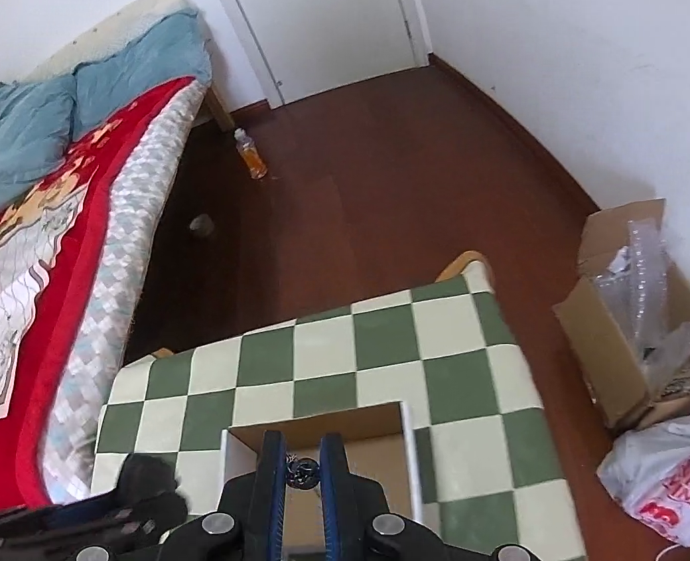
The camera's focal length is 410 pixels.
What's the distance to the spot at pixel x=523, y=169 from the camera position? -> 131.1 cm
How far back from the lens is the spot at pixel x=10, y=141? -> 131.3 cm
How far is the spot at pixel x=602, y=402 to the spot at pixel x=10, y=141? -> 227.6 cm
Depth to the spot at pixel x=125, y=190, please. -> 93.1 cm
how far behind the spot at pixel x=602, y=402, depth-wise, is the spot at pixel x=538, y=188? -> 57.3 cm
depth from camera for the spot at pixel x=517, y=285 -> 100.9 cm
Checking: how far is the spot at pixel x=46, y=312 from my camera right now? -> 62.5 cm
